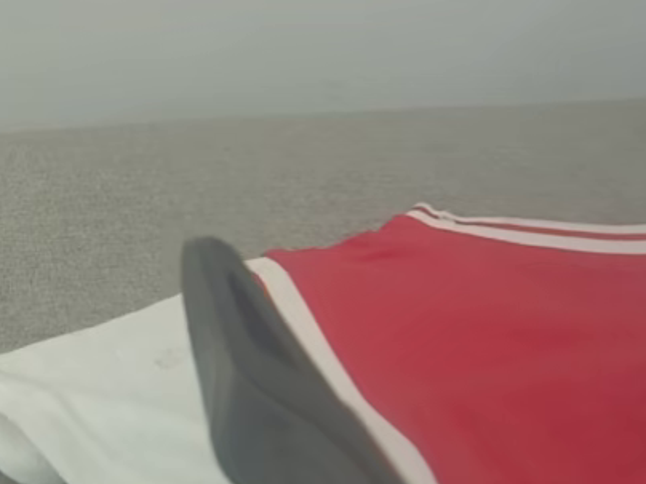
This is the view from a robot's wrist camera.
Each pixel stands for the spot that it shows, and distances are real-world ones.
The vector from the point at (256, 203) to the point at (75, 190) has a length of 3 inches.
In terms of distance to the camera, between the point at (247, 195) and the point at (147, 67) the larger belongs to the point at (147, 67).
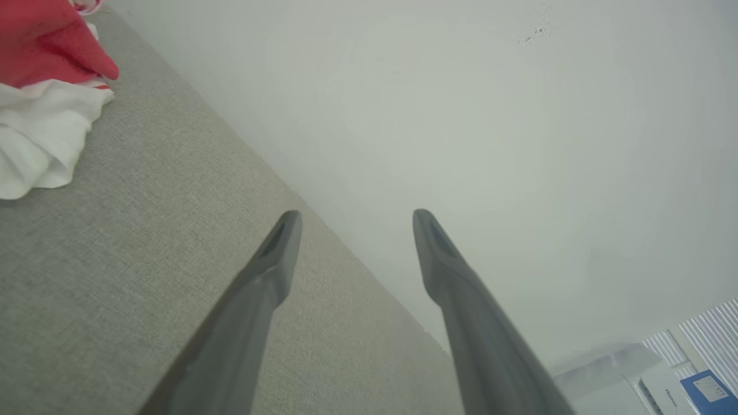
The vector from the point at (168, 286) to the point at (479, 15) has a length of 24 inches.
In terms of distance to the camera, between the point at (277, 187) and the point at (484, 268) the larger belongs to the point at (484, 268).
